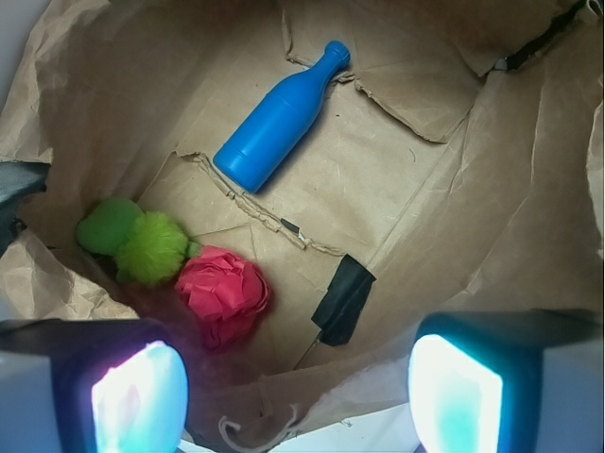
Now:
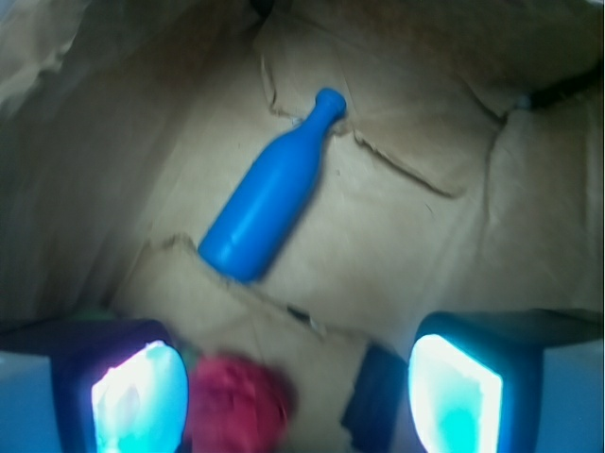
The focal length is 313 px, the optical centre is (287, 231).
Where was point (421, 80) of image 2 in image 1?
[419, 43]
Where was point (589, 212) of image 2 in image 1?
[534, 149]
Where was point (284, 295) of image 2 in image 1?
[279, 210]
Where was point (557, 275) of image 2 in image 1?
[504, 203]
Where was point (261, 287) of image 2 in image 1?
[261, 201]
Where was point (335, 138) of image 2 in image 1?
[338, 86]
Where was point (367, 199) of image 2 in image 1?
[359, 139]
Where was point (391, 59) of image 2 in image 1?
[395, 23]
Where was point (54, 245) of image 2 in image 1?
[100, 143]
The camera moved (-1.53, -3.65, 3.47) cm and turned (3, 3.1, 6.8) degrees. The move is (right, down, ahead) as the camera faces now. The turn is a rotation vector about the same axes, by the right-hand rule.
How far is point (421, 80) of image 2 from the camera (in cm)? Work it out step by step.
Same point in image 1: (419, 43)
Lens distortion: too large to triangulate
Estimated depth ≈ 17.6 cm
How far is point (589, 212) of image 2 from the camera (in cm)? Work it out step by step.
Same point in image 1: (534, 149)
Lens distortion: too large to triangulate
Estimated depth ≈ 11.1 cm
